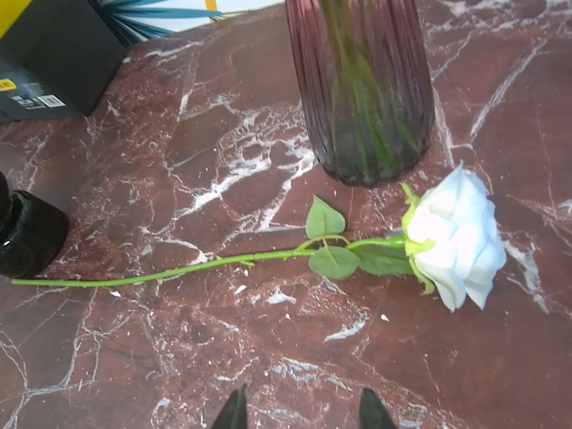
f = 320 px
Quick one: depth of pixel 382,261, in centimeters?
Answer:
Approx. 22 centimeters
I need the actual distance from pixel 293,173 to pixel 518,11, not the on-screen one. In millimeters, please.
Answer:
Approx. 267 millimeters
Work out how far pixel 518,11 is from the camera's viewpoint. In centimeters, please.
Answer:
Approx. 31 centimeters
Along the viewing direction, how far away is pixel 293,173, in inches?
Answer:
Approx. 12 inches
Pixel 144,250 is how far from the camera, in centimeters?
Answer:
Approx. 34 centimeters
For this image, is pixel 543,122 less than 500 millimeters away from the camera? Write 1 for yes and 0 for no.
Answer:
1
